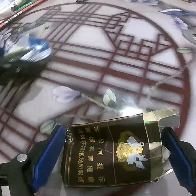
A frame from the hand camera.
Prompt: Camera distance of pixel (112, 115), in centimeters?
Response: In this image, the depth of pixel (112, 115) is roughly 15.6 cm.

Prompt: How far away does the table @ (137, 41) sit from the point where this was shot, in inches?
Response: The camera is separated from the table @ (137, 41) by 8.8 in.

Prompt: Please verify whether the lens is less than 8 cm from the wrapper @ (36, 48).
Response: No.

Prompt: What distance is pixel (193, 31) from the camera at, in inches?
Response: Looking through the camera, pixel (193, 31) is about 9.5 in away.

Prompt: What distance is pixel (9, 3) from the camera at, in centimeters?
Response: From the viewpoint of this photo, pixel (9, 3) is 29.8 cm away.

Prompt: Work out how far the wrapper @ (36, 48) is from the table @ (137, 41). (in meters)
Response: The 3D distance between the wrapper @ (36, 48) and the table @ (137, 41) comes to 0.151 m.

